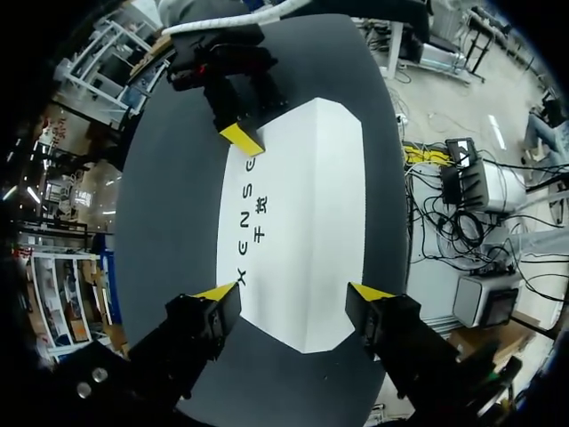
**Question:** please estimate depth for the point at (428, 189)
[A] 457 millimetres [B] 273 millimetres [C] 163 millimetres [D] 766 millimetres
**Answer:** [D]

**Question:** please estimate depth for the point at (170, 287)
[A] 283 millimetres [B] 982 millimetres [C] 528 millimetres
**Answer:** [A]

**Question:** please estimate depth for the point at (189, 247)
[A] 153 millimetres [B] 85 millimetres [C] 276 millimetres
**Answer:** [C]

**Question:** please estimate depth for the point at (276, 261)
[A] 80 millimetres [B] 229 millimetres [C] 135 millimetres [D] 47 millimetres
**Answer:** [C]

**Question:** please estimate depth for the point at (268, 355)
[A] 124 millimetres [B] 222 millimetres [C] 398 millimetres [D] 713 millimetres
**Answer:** [B]

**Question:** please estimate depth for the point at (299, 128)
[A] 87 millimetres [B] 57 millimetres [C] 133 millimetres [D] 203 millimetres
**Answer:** [C]

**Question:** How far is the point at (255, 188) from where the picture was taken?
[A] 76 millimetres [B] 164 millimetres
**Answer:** [B]

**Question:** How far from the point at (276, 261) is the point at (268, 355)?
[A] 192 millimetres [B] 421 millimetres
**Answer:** [A]

